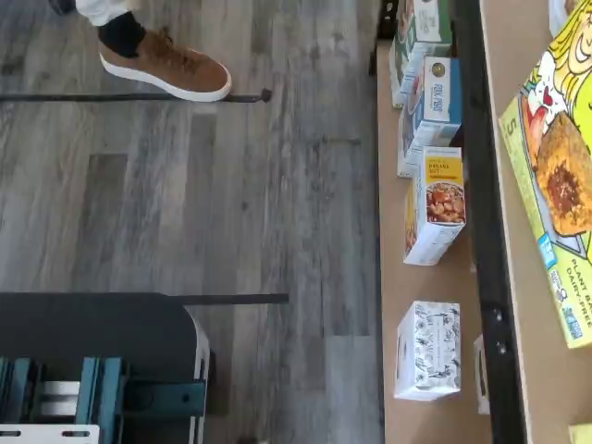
**I need to know which is nearer the camera, the spot at pixel <450, 126> or the spot at pixel <50, 92>.
A) the spot at pixel <50, 92>
B) the spot at pixel <450, 126>**
B

**Give an estimate of the distance between the spot at pixel <155, 194> and the spot at pixel <61, 76>.
A) 0.38 m
B) 0.66 m
C) 1.14 m
D) 0.22 m**
A

**From this vantage point, how far off is the spot at pixel <295, 222>?
A) 1.11 m
B) 2.15 m**
A

